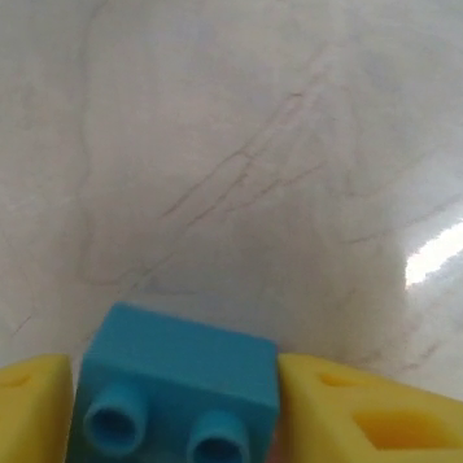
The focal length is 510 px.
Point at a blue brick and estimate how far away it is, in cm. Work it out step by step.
Location: (174, 414)
Edges: (77, 396), (273, 429)
Span in the image = √((273 − 77)² + (429 − 396)²) = 199 px
Real span ≈ 2.9 cm
Depth = focal length × real span / span in the image = 510 × 2.9 / 199 = 7.4 cm
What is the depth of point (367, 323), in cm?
9.1
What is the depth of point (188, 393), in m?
0.074
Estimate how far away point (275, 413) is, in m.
0.074
